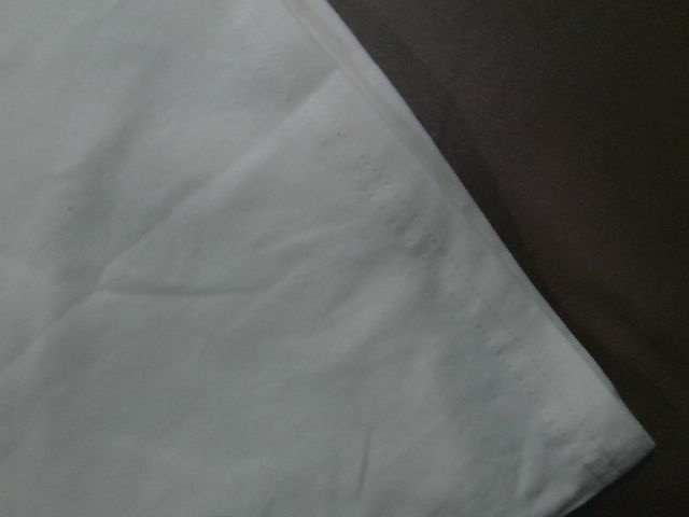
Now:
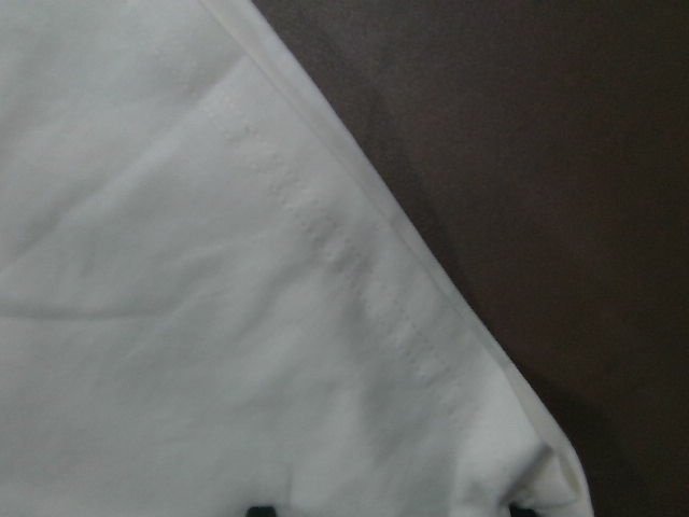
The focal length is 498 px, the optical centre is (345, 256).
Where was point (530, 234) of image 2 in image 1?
[586, 225]
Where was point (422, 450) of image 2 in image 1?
[487, 415]
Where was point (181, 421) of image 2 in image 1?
[274, 385]
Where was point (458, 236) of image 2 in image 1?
[521, 227]
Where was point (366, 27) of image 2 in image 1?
[440, 40]
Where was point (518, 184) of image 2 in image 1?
[576, 181]
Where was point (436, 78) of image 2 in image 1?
[503, 85]
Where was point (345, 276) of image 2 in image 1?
[419, 261]
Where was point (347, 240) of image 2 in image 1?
[422, 229]
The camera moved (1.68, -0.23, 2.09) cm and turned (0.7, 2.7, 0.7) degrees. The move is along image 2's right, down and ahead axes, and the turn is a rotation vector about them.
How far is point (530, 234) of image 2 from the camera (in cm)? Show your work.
Match in image 1: (586, 225)
Lens distortion: small
Without the rotation = (586, 225) rotated by (-0.7, -2.7, -0.7) degrees = (557, 229)
Parallax in x = 557 − 530 = 27 px
Pixels from centre = 557 − 345 = 212 px
Depth = (focal length × move right − pixels from centre × move ahead) / parallax = (498 × 1.68 − 212 × 2.09) / 27 = (836.64 − 443.08) / 27 = 393.56 / 27 = 14.6 cm
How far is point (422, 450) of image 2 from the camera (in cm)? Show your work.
Match in image 1: (487, 415)
Lens distortion: small
Without the rotation = (487, 415) rotated by (-0.7, -2.7, -0.7) degrees = (464, 418)
Parallax in x = 464 − 422 = 42 px
Pixels from centre = 464 − 345 = 119 px
Depth = (focal length × move right − pixels from centre × move ahead) / parallax = (498 × 1.68 − 119 × 2.09) / 42 = (836.64 − 248.71) / 42 = 587.93 / 42 = 14.0 cm
